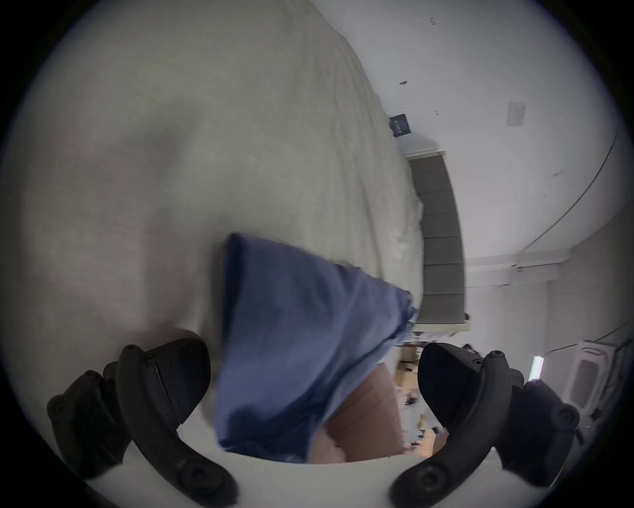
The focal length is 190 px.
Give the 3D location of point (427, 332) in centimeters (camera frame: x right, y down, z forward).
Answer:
(60.8, 42.7, 86.2)

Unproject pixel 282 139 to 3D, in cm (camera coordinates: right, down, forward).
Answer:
(-2.8, -9.3, 13.1)

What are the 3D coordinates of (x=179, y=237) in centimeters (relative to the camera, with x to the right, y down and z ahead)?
(-6.4, -0.8, 7.2)

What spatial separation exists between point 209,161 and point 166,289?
0.069 meters

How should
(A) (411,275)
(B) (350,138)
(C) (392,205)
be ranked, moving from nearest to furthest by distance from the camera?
(B) (350,138), (C) (392,205), (A) (411,275)

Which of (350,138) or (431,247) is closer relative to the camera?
(350,138)

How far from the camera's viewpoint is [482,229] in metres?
2.108

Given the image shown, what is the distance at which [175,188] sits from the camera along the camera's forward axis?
0.069 m

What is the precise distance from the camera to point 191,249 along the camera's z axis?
3.02 inches

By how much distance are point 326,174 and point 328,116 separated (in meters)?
0.094

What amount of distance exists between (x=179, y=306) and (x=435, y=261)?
110.1 cm

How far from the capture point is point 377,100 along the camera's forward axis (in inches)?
26.50

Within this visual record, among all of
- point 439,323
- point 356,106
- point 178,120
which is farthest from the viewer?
point 439,323

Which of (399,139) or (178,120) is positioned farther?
(399,139)

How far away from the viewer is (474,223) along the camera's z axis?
201.5 cm

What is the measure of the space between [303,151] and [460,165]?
171.7cm

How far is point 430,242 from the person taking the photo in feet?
3.103

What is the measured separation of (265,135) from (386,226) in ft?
1.090

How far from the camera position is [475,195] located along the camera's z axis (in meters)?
1.477

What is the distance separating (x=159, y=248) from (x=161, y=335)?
3.9 cm

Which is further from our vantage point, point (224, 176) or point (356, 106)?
point (356, 106)

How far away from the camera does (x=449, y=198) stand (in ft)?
3.082

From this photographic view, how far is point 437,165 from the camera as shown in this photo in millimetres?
1026
